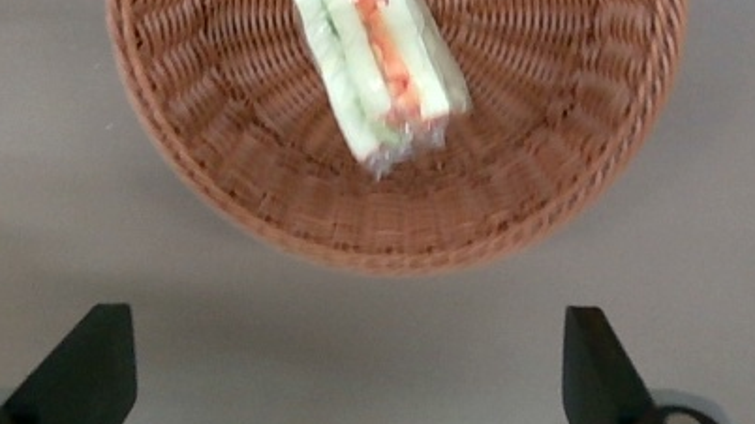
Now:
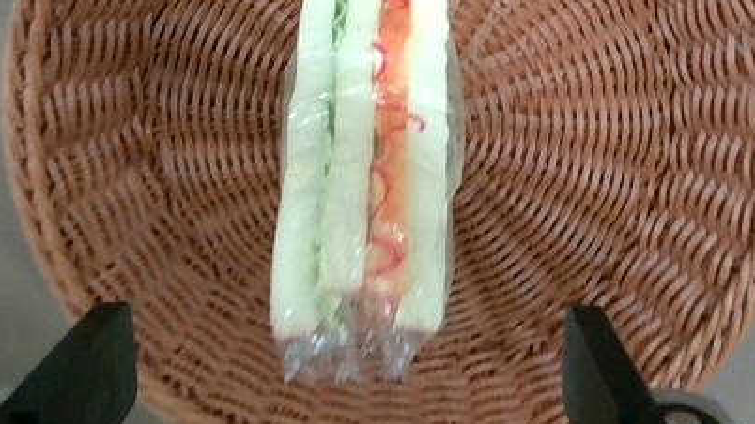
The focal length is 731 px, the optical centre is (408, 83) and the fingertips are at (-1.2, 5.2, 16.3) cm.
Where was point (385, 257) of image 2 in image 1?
[399, 85]
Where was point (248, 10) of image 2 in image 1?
out of view
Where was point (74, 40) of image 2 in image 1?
[164, 69]
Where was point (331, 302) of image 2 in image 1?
[380, 125]
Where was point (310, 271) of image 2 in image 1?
[359, 114]
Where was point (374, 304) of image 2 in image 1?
[402, 113]
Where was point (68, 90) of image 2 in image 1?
[179, 101]
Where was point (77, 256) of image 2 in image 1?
[241, 199]
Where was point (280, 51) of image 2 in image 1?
[291, 7]
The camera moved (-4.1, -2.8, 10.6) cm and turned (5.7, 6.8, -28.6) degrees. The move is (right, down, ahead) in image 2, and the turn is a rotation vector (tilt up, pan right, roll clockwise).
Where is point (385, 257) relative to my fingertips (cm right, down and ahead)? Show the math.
Match in image 1: (399, 85)
Lens distortion: small
Without the rotation = (399, 85) rotated by (-5.7, -6.8, 28.6) degrees = (297, 129)
Disparity in y = 129 - 257 = -128 px
Pixels from centre = 129 - 83 = 46 px
Depth = (focal length × move down - pixels from centre × move ahead) / disparity = (731 × (-2.8) - 46 × 10.6) / (-128) = (-2046.8 - 487.6) / (-128) = -2534.4 / (-128) = 19.8 cm
Right of the camera = (x - centre x) × depth / focal length = (385 - 408) × 19.8 / 731 = -0.6 cm
Down from the camera = (y - centre y) × depth / focal length = (257 - 83) × 19.8 / 731 = 4.7 cm
Offset = (right, down, depth) - fingertips = (-0.6, 4.7, 19.8) - (-1.2, 5.2, 16.3) = (0.6, -0.5, 3.5) cm
Between the fingers? no
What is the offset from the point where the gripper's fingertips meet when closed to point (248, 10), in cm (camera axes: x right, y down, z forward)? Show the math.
Match in image 1: out of view, so can't triangulate
Depth by eye ≈ 29.6 cm
Right of the camera = (x - centre x) × depth / focal length = (248 - 408) × 29.6 / 731 = -6.5 cm
Down from the camera = (y - centre y) × depth / focal length = (10 - 83) × 29.6 / 731 = -3.0 cm
Offset = (right, down, depth) - fingertips = (-6.5, -3.0, 29.6) - (-1.2, 5.2, 16.3) = (-5.3, -8.2, 13.3) cm
Between the fingers? no
